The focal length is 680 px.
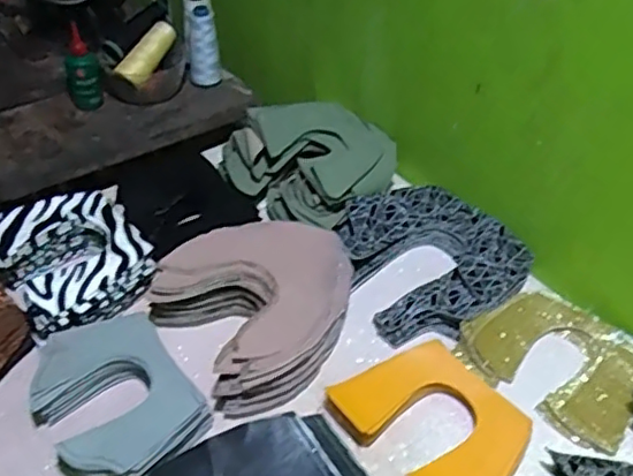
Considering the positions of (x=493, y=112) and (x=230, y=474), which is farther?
(x=493, y=112)

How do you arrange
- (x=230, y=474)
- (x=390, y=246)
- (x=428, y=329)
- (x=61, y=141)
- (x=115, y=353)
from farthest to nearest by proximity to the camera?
(x=61, y=141) > (x=390, y=246) > (x=428, y=329) > (x=115, y=353) > (x=230, y=474)

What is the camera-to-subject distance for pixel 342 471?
1.786 ft

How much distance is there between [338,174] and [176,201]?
188mm

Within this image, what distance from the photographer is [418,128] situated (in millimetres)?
804

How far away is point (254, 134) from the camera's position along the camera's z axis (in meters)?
0.77

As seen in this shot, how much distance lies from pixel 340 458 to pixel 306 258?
207 mm

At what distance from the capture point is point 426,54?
752 millimetres

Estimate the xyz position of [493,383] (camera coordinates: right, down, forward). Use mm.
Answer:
(165, 135, 639)

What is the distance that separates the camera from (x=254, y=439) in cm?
55.9

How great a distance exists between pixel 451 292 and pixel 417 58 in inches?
10.48

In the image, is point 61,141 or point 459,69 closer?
point 459,69

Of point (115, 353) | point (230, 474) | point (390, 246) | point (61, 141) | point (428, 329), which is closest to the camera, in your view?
point (230, 474)

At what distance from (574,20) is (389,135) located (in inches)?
11.66

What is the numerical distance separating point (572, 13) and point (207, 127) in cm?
53.3

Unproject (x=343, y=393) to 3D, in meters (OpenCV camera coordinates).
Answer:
(0.024, 0.137, 0.605)

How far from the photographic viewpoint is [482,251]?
71.5cm

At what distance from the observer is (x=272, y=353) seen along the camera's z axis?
1.964 feet

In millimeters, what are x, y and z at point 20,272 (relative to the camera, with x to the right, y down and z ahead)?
(-306, 36, 705)

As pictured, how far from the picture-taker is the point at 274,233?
70.8cm

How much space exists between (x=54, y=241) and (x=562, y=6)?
54.0 centimetres

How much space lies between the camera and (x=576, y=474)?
0.55 m

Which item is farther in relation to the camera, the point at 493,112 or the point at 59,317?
the point at 493,112
